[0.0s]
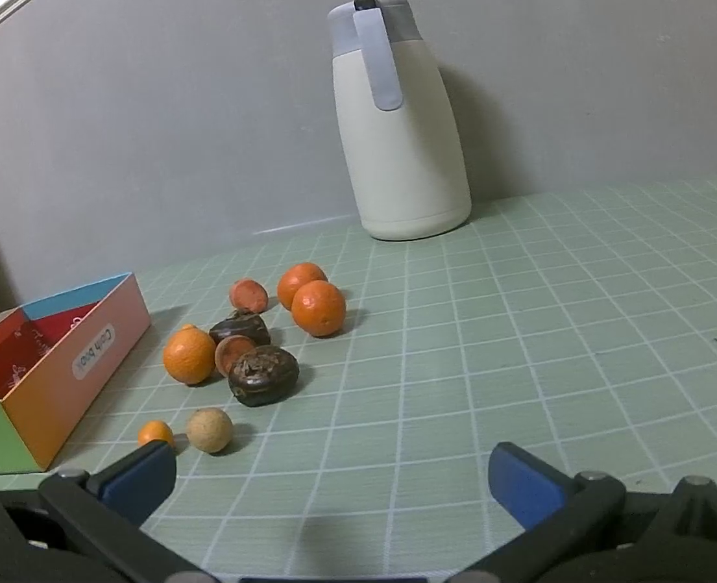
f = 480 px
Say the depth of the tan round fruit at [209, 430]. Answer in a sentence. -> Relative to the camera, the tan round fruit at [209, 430] sits at a depth of 23.5 centimetres.
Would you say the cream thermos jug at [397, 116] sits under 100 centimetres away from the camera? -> yes
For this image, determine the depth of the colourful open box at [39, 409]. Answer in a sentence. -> Judging by eye, the colourful open box at [39, 409] is 26.4 centimetres from the camera.
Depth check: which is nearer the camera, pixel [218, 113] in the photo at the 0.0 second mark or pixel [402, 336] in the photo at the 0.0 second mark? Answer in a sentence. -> In the comparison between pixel [218, 113] in the photo at the 0.0 second mark and pixel [402, 336] in the photo at the 0.0 second mark, the closer to the camera is pixel [402, 336] in the photo at the 0.0 second mark.
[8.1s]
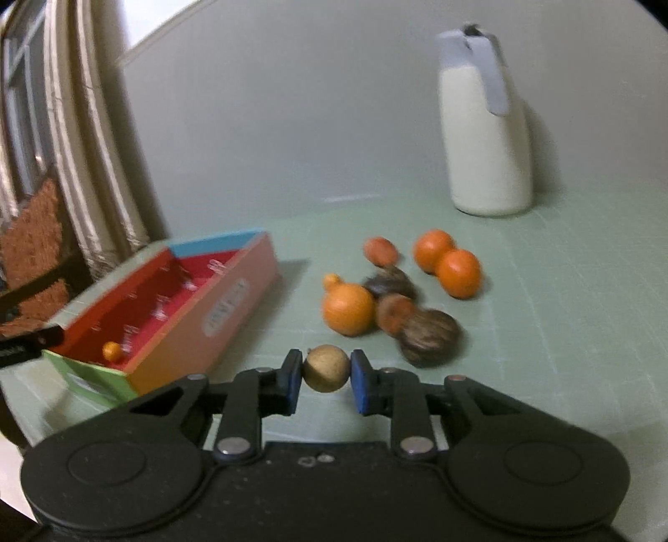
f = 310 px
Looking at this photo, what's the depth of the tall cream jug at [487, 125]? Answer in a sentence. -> The picture puts the tall cream jug at [487, 125] at a depth of 31.2 centimetres.
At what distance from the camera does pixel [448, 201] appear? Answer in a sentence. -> The distance between the lens and pixel [448, 201] is 47.1 centimetres.
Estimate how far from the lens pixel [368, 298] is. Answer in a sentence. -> From the lens, pixel [368, 298] is about 22.6 centimetres away.
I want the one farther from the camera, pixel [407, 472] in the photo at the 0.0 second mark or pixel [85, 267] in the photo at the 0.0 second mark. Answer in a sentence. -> From the camera's viewpoint, the farther of pixel [407, 472] in the photo at the 0.0 second mark and pixel [85, 267] in the photo at the 0.0 second mark is pixel [85, 267] in the photo at the 0.0 second mark.
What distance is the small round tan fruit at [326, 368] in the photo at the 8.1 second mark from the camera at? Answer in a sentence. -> The picture puts the small round tan fruit at [326, 368] in the photo at the 8.1 second mark at a depth of 12.2 centimetres.
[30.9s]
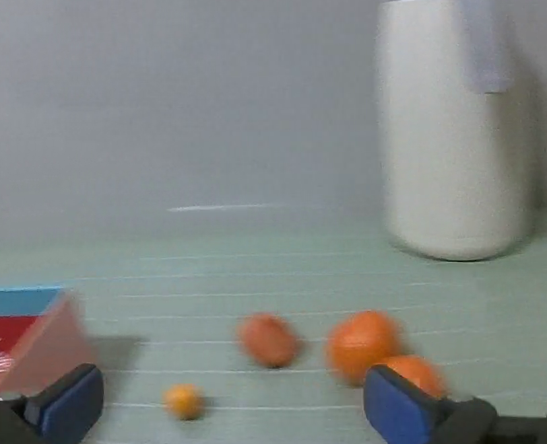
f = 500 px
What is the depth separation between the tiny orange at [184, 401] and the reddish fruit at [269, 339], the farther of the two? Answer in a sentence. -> The additional distance from the camera to the reddish fruit at [269, 339], beyond the tiny orange at [184, 401], is 3.9 centimetres.
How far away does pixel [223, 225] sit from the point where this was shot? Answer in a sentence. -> Measured from the camera, pixel [223, 225] is 55.7 centimetres away.
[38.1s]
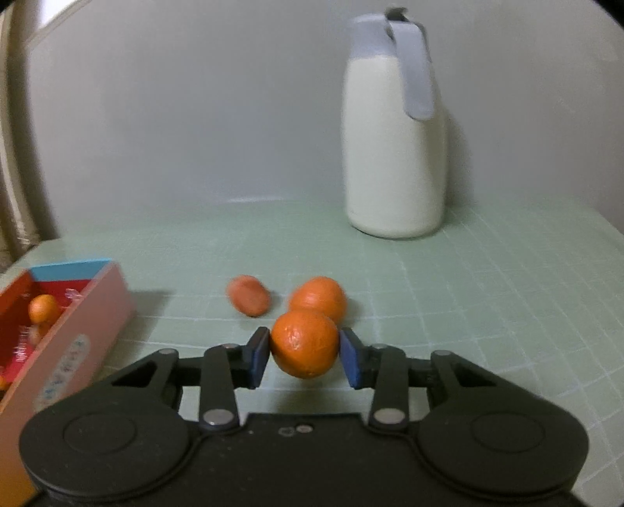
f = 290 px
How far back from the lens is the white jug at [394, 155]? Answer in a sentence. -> The white jug at [394, 155] is at a depth of 27.6 centimetres.
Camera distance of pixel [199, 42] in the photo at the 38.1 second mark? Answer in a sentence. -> Pixel [199, 42] in the photo at the 38.1 second mark is at a depth of 33.6 centimetres.
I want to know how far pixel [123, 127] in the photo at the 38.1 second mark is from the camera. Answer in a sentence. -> Pixel [123, 127] in the photo at the 38.1 second mark has a depth from the camera of 41.4 centimetres.
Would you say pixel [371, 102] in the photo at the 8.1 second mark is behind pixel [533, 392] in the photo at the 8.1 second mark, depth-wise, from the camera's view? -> yes
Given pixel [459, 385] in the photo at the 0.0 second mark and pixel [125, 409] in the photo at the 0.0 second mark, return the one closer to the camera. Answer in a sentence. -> Of pixel [125, 409] in the photo at the 0.0 second mark and pixel [459, 385] in the photo at the 0.0 second mark, the one nearer the lens is pixel [459, 385] in the photo at the 0.0 second mark.
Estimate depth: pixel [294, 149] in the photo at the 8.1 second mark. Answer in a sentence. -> The camera sees pixel [294, 149] in the photo at the 8.1 second mark at a depth of 55.4 centimetres.
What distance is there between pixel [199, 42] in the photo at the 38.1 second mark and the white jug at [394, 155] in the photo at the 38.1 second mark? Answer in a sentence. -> The Euclidean distance from pixel [199, 42] in the photo at the 38.1 second mark to the white jug at [394, 155] in the photo at the 38.1 second mark measures 35.8 centimetres.
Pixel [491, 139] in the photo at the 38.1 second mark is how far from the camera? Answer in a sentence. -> The estimated depth of pixel [491, 139] in the photo at the 38.1 second mark from the camera is 36.1 centimetres.
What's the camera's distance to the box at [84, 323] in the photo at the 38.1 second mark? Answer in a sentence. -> The camera sees the box at [84, 323] in the photo at the 38.1 second mark at a depth of 17.2 centimetres.
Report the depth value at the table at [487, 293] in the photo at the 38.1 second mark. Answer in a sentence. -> The camera's distance to the table at [487, 293] in the photo at the 38.1 second mark comes out to 22.5 centimetres.
